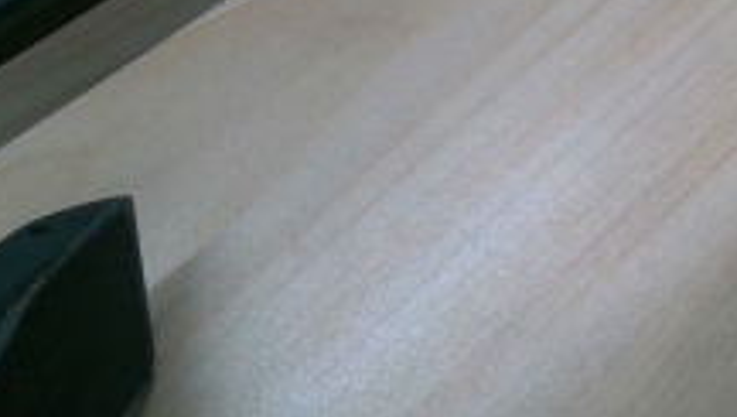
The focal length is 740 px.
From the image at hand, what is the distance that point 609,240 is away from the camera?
5.01 inches

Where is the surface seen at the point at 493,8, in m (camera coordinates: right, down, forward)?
(0.025, -0.040, 0.146)

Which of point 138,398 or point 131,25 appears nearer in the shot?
point 138,398

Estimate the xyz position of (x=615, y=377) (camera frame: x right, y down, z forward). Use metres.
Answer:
(0.040, 0.027, 0.118)

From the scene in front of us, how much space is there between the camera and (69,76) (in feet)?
0.498

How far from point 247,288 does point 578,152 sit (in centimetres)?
6.4

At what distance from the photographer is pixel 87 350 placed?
0.086 meters

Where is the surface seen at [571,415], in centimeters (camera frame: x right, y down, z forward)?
(3.2, 3.3, 11.6)

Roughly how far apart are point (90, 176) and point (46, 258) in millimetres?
63

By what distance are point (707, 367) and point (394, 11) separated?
0.089 m

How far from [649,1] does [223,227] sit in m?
0.095

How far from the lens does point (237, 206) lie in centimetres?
13.7

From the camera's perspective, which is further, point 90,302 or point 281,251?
point 281,251

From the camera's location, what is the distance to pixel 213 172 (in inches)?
5.53

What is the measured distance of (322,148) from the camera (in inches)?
5.51

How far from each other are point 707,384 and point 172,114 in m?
0.108

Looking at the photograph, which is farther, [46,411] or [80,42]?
[80,42]

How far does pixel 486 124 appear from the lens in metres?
0.138

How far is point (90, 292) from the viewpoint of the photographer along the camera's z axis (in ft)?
0.282

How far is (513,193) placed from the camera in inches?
5.22

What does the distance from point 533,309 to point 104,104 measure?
91 millimetres
